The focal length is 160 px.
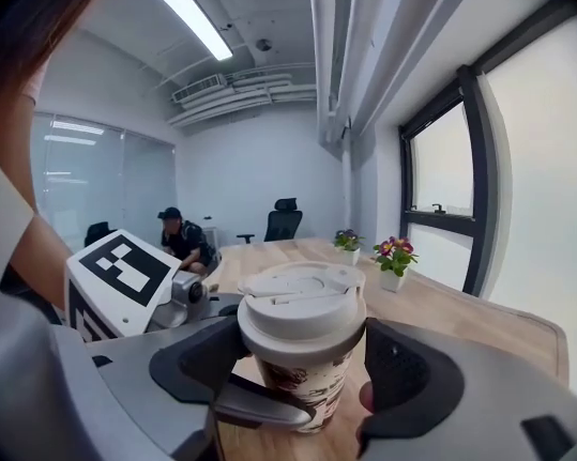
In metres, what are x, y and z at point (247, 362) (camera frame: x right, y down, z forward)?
(-0.070, 0.217, 0.216)

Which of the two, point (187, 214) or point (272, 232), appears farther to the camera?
point (187, 214)

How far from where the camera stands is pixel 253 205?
111.69 inches

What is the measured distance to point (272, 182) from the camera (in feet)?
8.960

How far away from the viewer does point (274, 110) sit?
2.552 metres

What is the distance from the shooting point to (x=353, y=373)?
17.7 centimetres

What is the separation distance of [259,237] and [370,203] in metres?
1.943

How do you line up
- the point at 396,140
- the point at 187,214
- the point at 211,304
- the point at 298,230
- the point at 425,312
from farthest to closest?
the point at 187,214
the point at 298,230
the point at 396,140
the point at 425,312
the point at 211,304

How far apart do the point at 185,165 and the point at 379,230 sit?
362.9 cm

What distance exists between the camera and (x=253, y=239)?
292.0cm

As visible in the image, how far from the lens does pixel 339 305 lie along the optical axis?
9.1 centimetres

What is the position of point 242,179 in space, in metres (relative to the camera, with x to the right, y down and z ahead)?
(-0.825, -0.925, 2.803)

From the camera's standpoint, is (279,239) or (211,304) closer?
(211,304)

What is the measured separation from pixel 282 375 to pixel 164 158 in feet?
12.222

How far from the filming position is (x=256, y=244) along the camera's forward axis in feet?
3.721

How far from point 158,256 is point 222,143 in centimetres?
333.5

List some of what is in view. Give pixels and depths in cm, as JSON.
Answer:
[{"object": "lid", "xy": [302, 306], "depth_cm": 9.4}]

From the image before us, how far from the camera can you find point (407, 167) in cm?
126.0
